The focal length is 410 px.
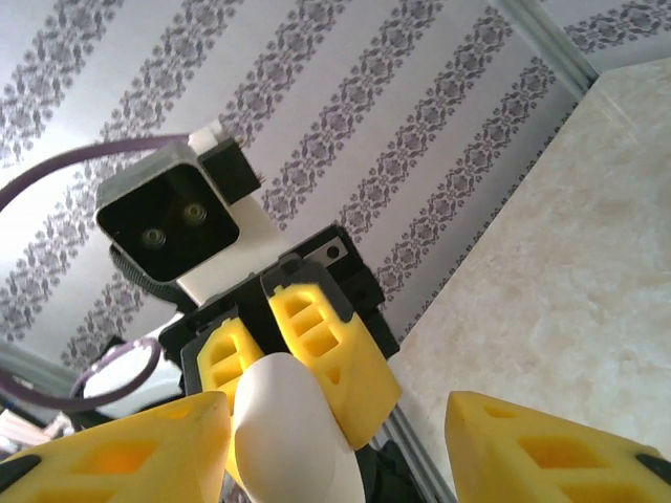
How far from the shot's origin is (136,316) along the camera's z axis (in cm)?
74.7

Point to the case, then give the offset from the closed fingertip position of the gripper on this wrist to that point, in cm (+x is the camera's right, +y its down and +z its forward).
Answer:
(288,434), offset (-1.1, 0.4, -0.3)

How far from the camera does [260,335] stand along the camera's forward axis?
18.1 cm

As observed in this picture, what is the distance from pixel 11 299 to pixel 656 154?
102.0cm

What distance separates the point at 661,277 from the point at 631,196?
0.142 metres

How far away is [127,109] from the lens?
65.7 cm

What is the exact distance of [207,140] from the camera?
176mm

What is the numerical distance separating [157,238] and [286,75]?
0.619 meters

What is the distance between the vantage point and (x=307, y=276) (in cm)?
16.1

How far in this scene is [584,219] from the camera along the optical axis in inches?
23.52

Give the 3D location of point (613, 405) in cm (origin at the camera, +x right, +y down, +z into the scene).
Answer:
(29.1, 15.6, 42.7)

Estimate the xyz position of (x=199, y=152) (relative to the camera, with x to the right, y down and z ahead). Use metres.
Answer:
(-0.056, -0.043, 0.169)

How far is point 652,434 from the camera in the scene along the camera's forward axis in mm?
386

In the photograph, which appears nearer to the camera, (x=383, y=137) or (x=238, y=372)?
(x=238, y=372)

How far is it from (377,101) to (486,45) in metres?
0.235

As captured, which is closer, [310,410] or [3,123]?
[310,410]

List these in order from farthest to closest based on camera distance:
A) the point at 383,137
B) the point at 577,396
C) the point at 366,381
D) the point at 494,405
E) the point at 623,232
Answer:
the point at 383,137 → the point at 623,232 → the point at 577,396 → the point at 366,381 → the point at 494,405

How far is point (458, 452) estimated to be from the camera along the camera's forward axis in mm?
85
